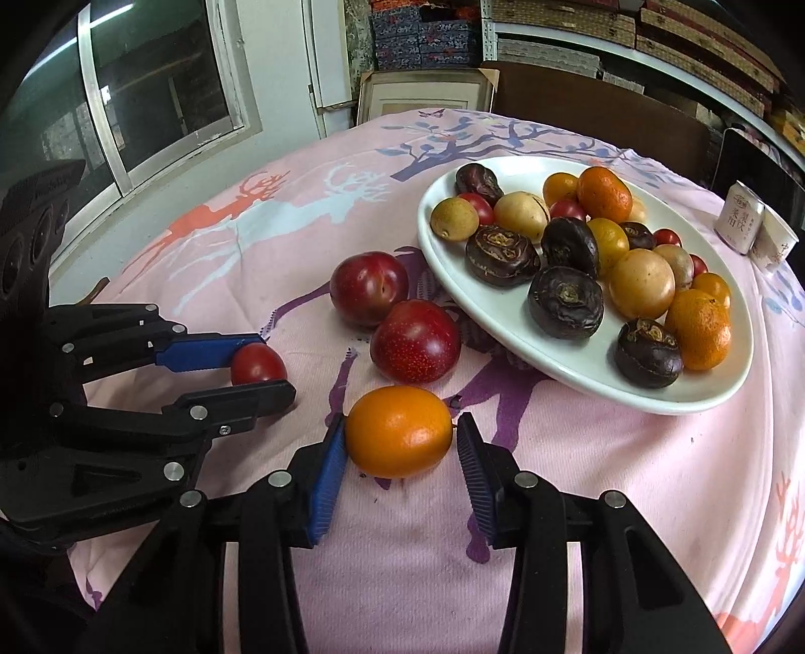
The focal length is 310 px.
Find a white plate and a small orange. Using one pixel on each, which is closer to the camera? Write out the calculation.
White plate: pixel (566, 355), depth ≈ 14.1 cm
Small orange: pixel (398, 430), depth ≈ 10.0 cm
Compare the depths: 10.0 < 14.1
Closer to the camera: small orange
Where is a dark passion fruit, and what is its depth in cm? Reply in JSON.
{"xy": [566, 301], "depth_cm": 13.6}
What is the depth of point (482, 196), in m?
0.20
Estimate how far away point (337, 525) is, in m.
0.11
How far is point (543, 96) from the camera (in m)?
0.77
